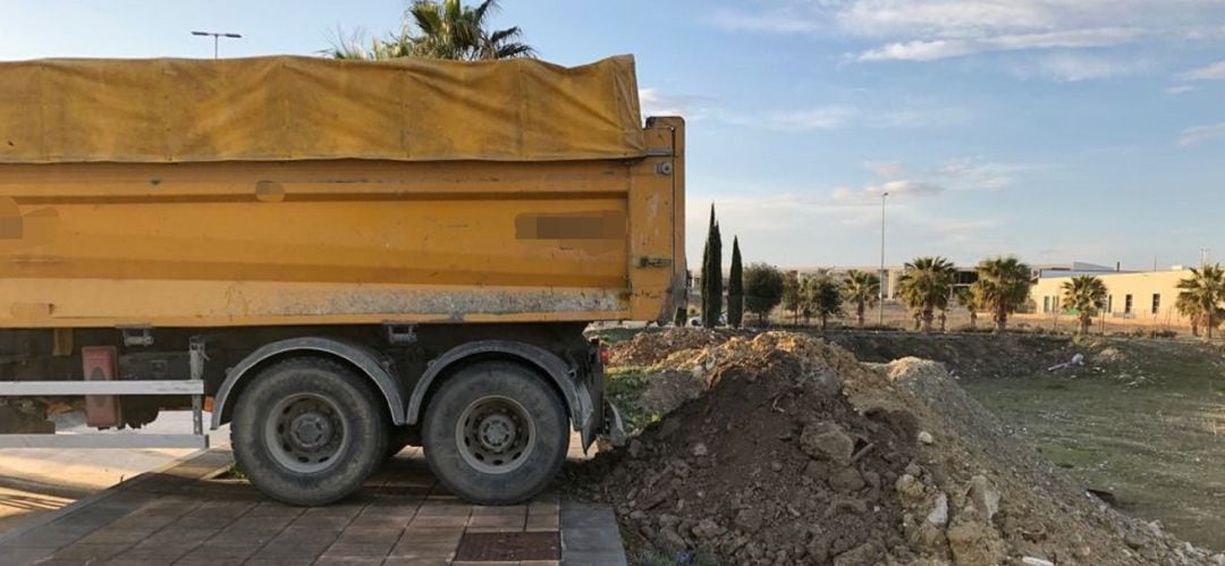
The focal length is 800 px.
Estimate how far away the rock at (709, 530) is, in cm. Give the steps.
Edges: (690, 529), (727, 529)
Actual size ≈ 25.9 cm
Size in pixels = 727 − 690 = 37 px
Depth = focal length × actual size / size in pixels = 800 × 25.9 / 37 = 560.0 cm
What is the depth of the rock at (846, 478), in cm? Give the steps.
Edges: (828, 480), (865, 480)
Actual size ≈ 26.7 cm
Size in pixels = 865 − 828 = 37 px
Depth = focal length × actual size / size in pixels = 800 × 26.7 / 37 = 577.3 cm
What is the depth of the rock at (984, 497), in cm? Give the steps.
Edges: (970, 480), (998, 512)
Actual size ≈ 30.6 cm
Size in pixels = √((998 − 970)² + (512 − 480)²) = 43 px
Depth = focal length × actual size / size in pixels = 800 × 30.6 / 43 = 569.3 cm
